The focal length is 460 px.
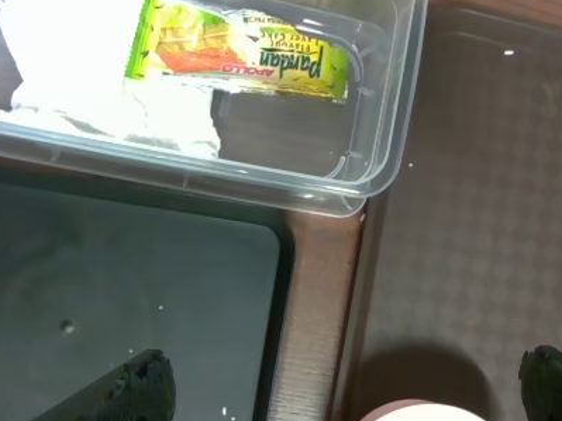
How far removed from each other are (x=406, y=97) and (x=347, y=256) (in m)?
0.129

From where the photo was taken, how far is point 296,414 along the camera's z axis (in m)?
0.301

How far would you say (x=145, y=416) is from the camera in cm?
9.1

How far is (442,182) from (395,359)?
128 mm

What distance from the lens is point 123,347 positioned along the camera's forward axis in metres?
0.309

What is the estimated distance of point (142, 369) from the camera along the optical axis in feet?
0.296

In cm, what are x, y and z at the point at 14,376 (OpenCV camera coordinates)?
(-16.4, 10.4, 30.9)

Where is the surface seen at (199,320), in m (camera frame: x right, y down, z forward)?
(-0.052, 0.072, 0.309)

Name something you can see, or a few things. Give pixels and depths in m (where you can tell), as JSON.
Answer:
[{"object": "crumpled napkin", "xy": [75, 34], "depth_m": 0.292}, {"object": "black tray", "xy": [75, 307], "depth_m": 0.312}, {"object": "yellow-green wrapper", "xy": [242, 48], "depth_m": 0.304}, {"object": "clear tub", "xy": [375, 111]}]

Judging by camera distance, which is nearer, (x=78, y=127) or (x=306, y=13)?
(x=78, y=127)

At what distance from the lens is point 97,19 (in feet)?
0.950

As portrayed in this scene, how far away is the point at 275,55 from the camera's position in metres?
0.307

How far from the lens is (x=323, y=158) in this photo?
1.036 feet

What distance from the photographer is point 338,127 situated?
0.318 m

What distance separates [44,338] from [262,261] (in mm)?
145

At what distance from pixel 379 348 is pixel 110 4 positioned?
0.901 ft
